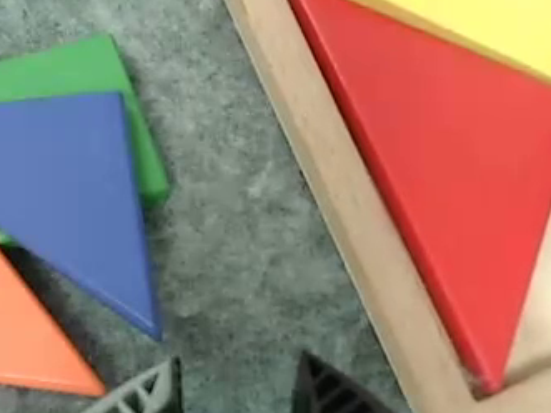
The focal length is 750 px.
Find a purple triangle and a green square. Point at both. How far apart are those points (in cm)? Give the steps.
Purple triangle: at (40, 167), depth ~ 13.5 cm
Green square: at (82, 67), depth ~ 14.4 cm
Gap across the image ~ 2.1 cm
Depth gap = 14.4 - 13.5 = 0.9 cm
Straight-line distance = sqrt(gap across the image**2 + depth gap**2) = sqrt(2.1**2 + 0.9**2) = 2.3 cm
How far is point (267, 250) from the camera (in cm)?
14.7
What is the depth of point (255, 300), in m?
0.145
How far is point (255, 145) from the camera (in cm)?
15.1
